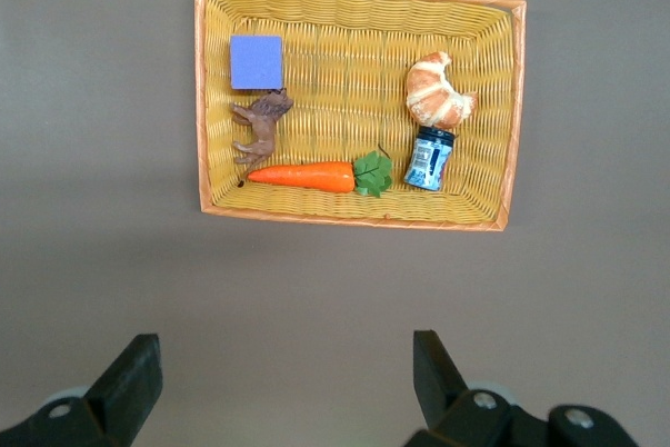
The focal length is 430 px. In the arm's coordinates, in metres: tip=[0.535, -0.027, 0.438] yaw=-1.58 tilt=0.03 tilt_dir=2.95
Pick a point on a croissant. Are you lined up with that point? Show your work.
Croissant: at (433, 102)
Where the gripper would land: (307, 181)
Offset right in the image ≈ 0.159 m
Offset up in the image ≈ 0.099 m
Image right, in the arm's axes = (cos(yaw), sin(yaw)) = (cos(-1.58), sin(-1.58)) = (-0.009, -1.000)
Image up, in the arm's axes = (-sin(yaw), cos(yaw)) = (1.000, -0.009)
Move = offset right × image right + offset up × image up = 0.159 × (-0.009, -1.000) + 0.099 × (1.000, -0.009) = (0.098, -0.160) m
New position = tip + move = (0.535, -0.027) + (0.098, -0.160) = (0.633, -0.187) m
Distance to move = √(0.098² + (-0.160)²) = 0.188 m
Lined up (within 0.02 m)? 0.188 ≥ 0.02, so no
